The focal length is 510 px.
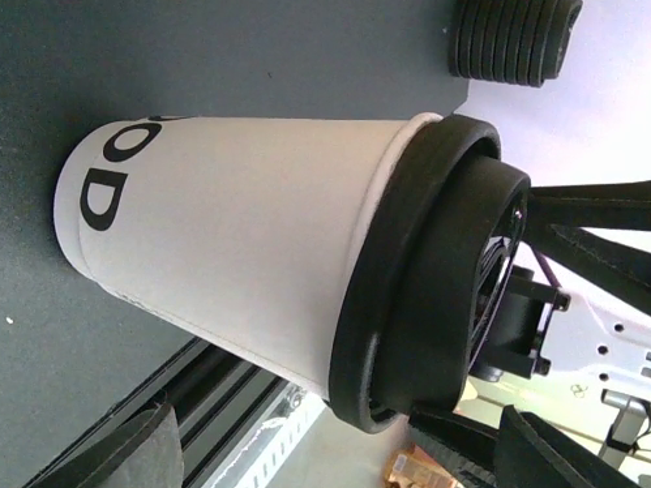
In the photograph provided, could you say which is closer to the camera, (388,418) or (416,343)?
(416,343)

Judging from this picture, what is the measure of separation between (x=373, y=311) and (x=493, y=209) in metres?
0.04

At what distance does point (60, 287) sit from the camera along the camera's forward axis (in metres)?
0.18

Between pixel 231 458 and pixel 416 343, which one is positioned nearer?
pixel 416 343

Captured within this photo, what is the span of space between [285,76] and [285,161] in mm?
151

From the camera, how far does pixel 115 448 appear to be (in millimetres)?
74

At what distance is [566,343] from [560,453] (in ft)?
1.01

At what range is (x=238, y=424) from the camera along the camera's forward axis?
312 mm

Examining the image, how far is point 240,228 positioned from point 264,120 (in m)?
0.04

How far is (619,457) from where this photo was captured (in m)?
0.76

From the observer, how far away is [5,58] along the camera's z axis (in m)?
0.14

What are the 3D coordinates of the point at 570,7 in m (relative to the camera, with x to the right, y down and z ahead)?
(0.214, -0.207, 0.446)

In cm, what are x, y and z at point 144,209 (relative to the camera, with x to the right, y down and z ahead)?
(-4.9, -0.9, 14.0)

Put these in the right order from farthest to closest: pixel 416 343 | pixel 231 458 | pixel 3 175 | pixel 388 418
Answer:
pixel 231 458, pixel 3 175, pixel 388 418, pixel 416 343

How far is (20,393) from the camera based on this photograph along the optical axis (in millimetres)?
172

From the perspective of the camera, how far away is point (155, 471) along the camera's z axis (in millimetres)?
83

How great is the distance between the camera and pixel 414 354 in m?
0.11

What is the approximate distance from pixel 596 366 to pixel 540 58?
0.27 m

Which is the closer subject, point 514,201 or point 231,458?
point 514,201

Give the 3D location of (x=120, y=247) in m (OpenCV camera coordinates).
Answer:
(-0.058, 0.001, 0.146)

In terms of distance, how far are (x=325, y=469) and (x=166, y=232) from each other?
41.3cm

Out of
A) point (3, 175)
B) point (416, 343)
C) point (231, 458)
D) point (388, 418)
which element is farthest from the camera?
point (231, 458)

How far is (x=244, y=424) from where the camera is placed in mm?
315
